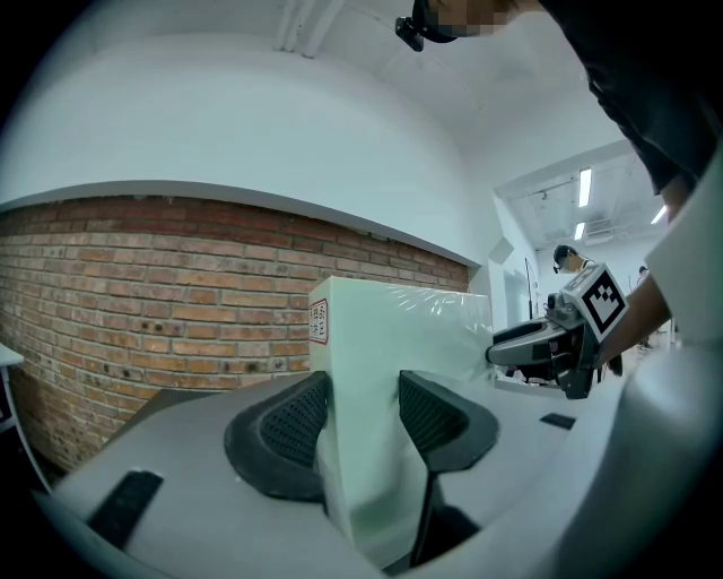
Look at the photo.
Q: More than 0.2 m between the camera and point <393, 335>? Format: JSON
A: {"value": false}
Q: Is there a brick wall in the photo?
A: Yes, there is a brick wall in the photo.
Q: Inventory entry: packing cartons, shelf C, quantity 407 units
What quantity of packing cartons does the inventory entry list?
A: The entry lists 407 units of packing cartons.
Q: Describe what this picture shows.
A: A fisheye view shows black gripper fingers around a pale green box-like object on a gray surface, with another hand-held gripper at the right and a brick wall behind.
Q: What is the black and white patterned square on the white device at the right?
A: A fiducial marker tag
